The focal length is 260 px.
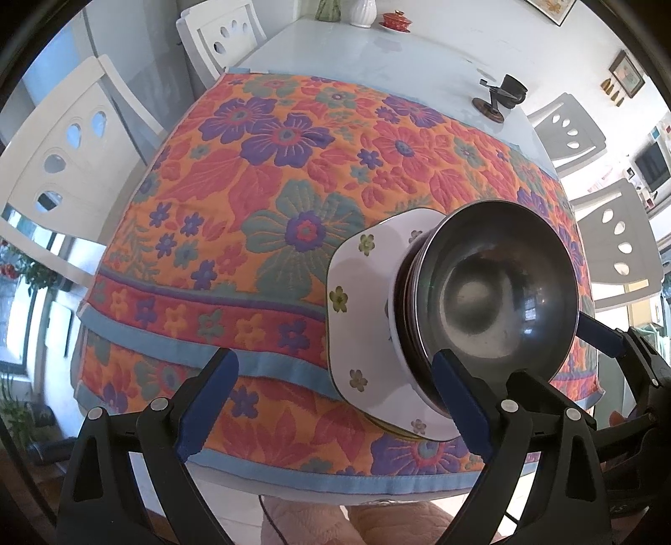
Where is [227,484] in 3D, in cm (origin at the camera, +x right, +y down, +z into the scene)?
(-9.5, 18.4, 16.4)

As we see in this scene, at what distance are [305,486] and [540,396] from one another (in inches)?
7.83

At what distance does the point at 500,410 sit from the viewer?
0.062 metres

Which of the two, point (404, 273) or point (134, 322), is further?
point (134, 322)

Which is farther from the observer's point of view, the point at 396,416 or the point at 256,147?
the point at 256,147

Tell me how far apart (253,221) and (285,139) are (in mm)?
123

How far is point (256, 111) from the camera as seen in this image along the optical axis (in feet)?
0.972

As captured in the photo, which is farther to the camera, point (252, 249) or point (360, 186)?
point (360, 186)

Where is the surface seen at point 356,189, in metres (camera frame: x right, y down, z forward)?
(0.025, -0.098, 0.269)

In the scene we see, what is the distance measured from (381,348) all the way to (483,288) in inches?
3.45

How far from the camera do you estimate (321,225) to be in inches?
9.77

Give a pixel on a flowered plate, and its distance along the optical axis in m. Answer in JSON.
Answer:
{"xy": [357, 302], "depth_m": 0.197}

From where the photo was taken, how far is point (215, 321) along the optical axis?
20.4 cm

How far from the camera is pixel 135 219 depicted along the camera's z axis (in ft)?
0.724

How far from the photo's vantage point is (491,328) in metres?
0.149

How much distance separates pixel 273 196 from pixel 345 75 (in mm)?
334

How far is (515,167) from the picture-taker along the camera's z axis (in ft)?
1.137

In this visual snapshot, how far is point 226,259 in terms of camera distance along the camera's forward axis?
0.224 metres
